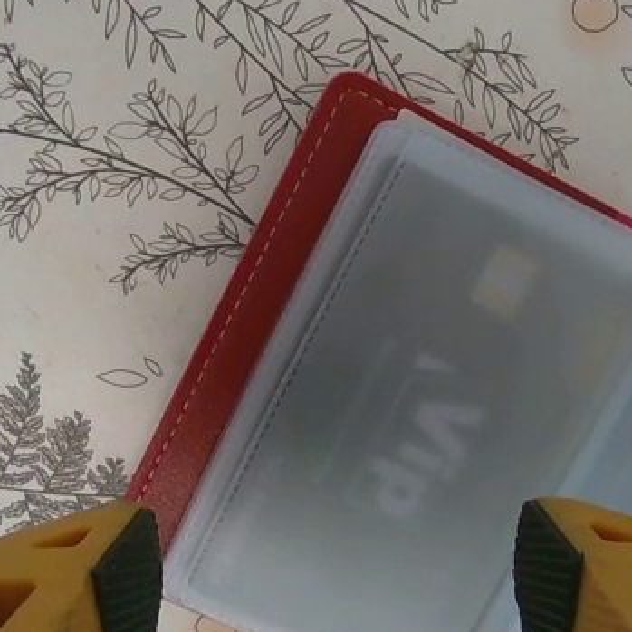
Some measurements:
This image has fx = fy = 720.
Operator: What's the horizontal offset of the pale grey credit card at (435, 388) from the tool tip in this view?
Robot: About 17 millimeters right.
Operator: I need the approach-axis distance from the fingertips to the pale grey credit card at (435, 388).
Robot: Something like 36 millimeters.
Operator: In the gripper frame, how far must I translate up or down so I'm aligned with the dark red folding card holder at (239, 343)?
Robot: Roughly 3 millimeters up.
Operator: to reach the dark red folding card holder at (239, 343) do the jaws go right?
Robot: No
